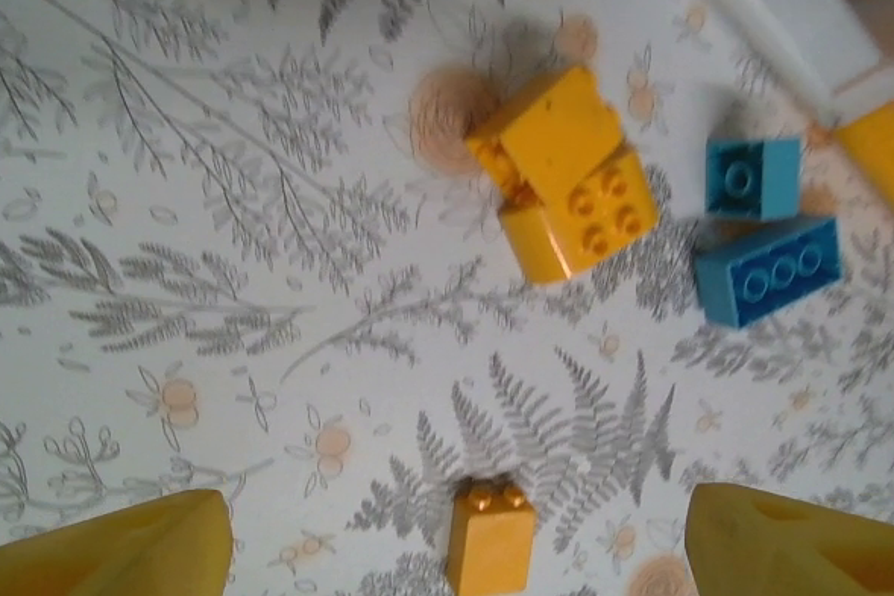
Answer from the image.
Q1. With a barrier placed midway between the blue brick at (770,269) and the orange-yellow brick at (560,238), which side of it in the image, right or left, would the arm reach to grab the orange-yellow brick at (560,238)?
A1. Left

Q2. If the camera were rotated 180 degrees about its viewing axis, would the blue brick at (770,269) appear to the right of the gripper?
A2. No

